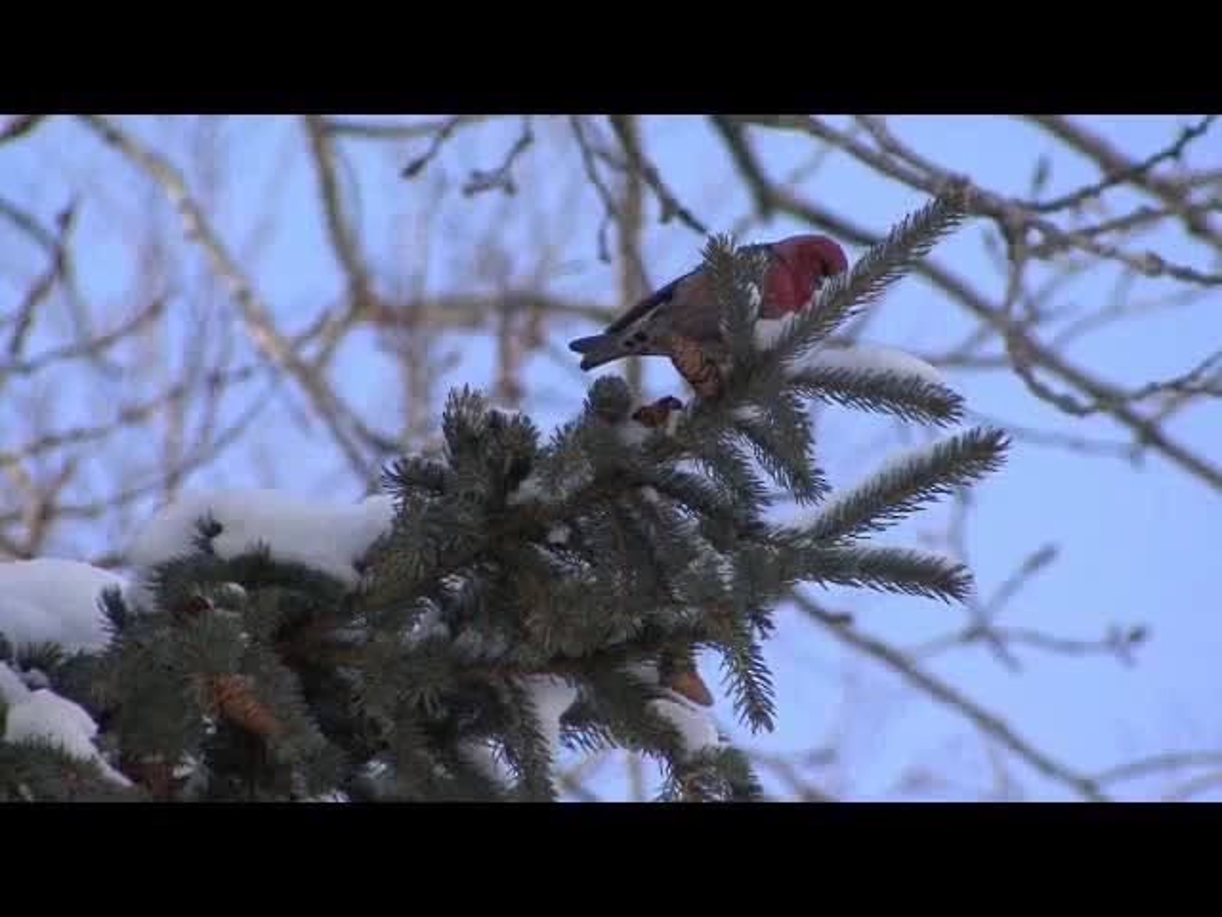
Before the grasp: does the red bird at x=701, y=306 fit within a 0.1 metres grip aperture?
yes
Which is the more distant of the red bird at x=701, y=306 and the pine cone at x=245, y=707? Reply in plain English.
The red bird, it's more distant.
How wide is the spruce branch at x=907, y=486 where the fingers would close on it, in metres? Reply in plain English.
That'd be about 0.030 metres.
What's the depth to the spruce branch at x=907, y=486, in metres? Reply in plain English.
Approximately 1.147 metres.
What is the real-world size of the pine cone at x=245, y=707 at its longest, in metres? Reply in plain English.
0.047 metres.
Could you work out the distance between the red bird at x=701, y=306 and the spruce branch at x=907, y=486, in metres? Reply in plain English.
It's about 0.202 metres.
